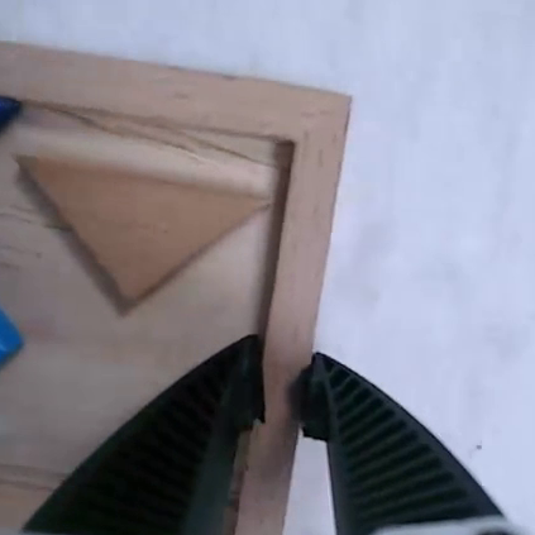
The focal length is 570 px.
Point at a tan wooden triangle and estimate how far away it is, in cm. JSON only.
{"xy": [143, 224], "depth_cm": 13.3}
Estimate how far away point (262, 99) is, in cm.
12.6
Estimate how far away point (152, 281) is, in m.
0.133
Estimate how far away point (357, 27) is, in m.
0.129
